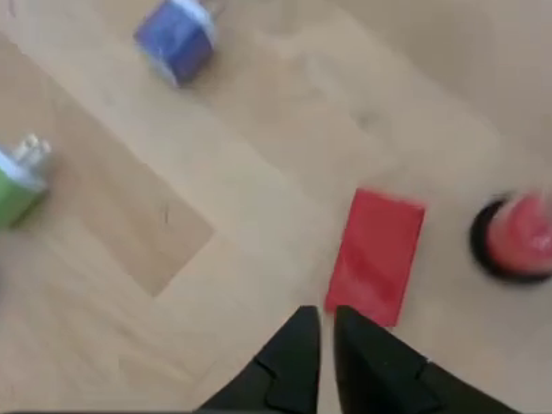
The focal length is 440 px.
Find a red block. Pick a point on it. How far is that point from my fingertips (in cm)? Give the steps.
Where the fingertips would meet: at (325, 322), depth ≈ 10.9 cm
Red block: at (374, 255), depth ≈ 21.4 cm
Forward = object depth − fingertip depth = 21.4 − 10.9 = 10.5 cm
Right of the fingertips ≈ 3.4 cm
Down from the fingertips ≈ -1.5 cm
Distance = √(forward² + right² + down²) = √(10.5² + 3.4² + (-1.5)²) = 11.1 cm
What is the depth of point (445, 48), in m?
0.244
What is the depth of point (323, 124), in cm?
24.1
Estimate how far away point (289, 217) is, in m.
0.232
